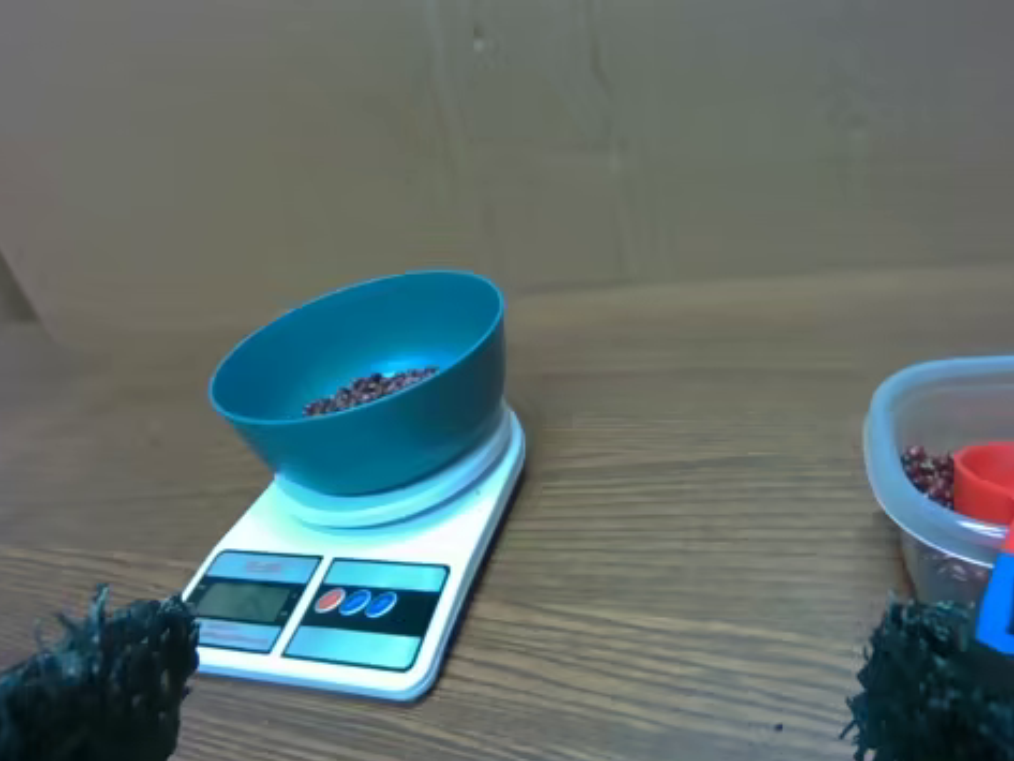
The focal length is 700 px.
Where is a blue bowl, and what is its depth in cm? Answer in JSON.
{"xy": [416, 320], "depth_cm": 46.4}
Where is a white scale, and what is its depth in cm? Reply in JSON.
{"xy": [331, 586], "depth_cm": 34.4}
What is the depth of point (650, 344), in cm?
53.4
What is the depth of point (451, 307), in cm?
45.1
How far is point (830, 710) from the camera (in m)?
0.261
